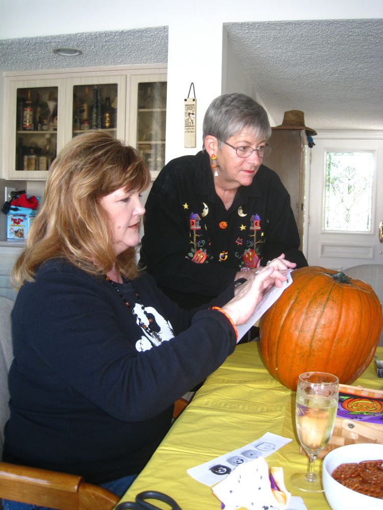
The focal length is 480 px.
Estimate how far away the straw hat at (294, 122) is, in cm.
376.6
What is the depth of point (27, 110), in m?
3.740
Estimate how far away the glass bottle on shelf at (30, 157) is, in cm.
374.2
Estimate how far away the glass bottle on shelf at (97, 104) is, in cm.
358.4
